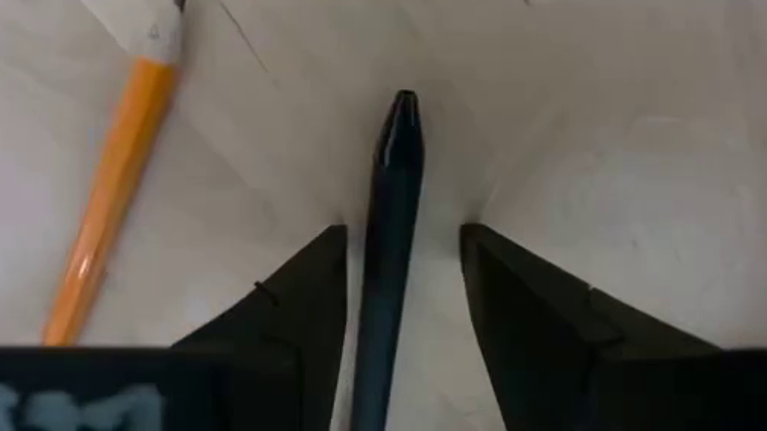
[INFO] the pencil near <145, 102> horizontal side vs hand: Left
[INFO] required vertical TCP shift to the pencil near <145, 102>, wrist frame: Up: 3.3 cm
